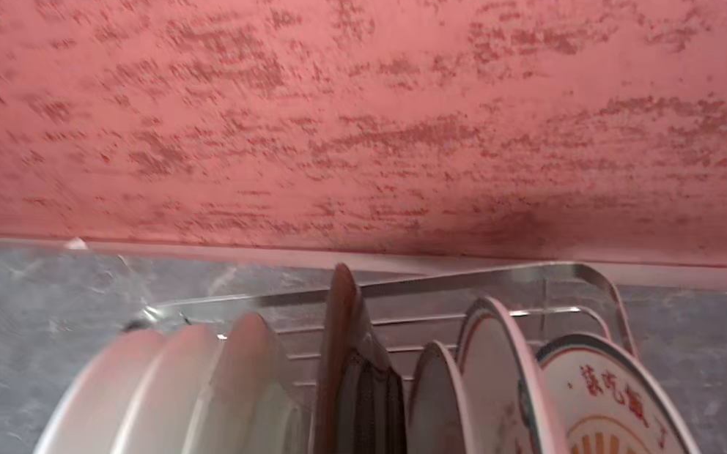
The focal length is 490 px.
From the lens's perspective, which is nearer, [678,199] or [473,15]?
[473,15]

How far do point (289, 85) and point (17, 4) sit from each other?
204mm

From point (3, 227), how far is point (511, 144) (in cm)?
65.1

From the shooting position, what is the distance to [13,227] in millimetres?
622

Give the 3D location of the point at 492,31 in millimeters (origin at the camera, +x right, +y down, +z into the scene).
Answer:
(71, -102, 296)

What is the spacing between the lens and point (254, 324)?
0.224 m

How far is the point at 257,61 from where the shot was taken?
0.342 meters

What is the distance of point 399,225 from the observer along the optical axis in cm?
44.3

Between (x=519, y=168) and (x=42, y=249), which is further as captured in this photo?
(x=42, y=249)

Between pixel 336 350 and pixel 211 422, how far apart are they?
5.4 centimetres

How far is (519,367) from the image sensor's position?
6.14 inches

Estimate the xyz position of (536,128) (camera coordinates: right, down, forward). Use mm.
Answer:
(110, -58, 339)

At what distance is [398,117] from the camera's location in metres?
0.353

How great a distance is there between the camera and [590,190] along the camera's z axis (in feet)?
1.212

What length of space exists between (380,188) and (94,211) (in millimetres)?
347

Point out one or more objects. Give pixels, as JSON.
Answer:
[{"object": "dark plate", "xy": [358, 447]}]

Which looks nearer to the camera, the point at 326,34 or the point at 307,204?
the point at 326,34

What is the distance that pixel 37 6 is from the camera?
0.344m
